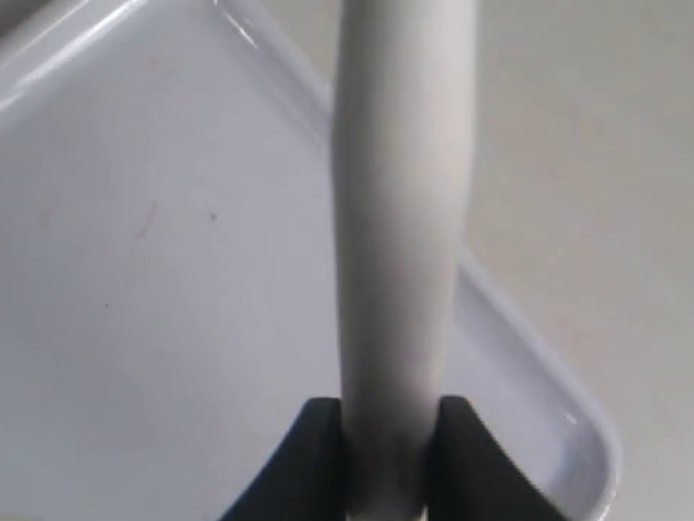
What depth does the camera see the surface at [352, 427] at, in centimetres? around 10.8 cm
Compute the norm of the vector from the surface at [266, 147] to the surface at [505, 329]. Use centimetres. around 11.5 cm
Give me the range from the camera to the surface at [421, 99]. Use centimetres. around 9.4 cm
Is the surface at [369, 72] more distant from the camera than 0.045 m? yes
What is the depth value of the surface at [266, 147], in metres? around 0.264 m
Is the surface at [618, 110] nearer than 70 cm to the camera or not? yes
